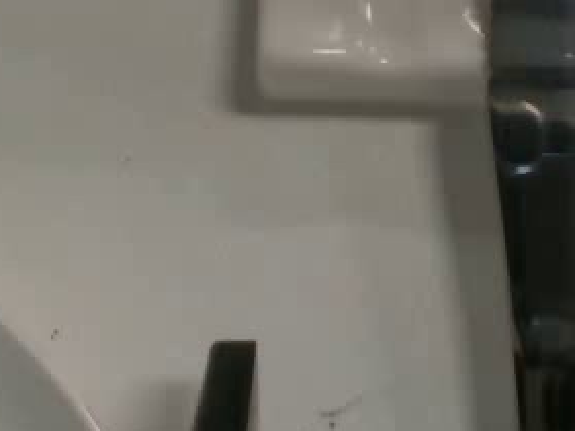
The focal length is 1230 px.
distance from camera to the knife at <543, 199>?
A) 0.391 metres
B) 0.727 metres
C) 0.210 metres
C)
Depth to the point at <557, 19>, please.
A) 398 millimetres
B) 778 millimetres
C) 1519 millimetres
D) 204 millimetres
D)
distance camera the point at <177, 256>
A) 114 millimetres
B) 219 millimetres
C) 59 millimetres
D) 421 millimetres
B)
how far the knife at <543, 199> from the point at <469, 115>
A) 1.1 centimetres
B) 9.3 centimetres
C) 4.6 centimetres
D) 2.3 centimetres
D)
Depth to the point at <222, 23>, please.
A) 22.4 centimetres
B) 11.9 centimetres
A)
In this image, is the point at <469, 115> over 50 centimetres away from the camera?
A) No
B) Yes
A)
